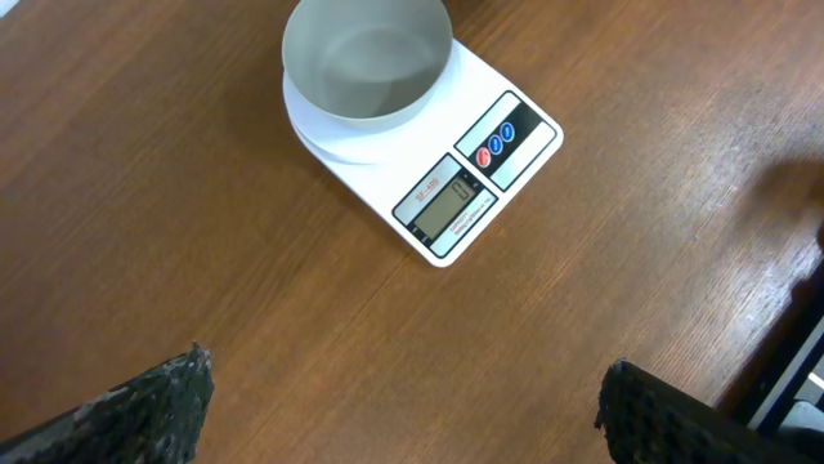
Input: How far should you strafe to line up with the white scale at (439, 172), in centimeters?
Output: right: 2.1 cm
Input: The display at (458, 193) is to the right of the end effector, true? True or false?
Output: true
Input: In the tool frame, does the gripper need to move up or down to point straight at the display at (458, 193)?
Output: down
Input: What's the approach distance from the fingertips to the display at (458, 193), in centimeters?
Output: around 24.1 cm
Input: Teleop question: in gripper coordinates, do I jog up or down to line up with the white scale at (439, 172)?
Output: down
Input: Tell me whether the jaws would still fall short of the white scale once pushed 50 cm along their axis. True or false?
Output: false
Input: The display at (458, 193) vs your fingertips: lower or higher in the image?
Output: higher
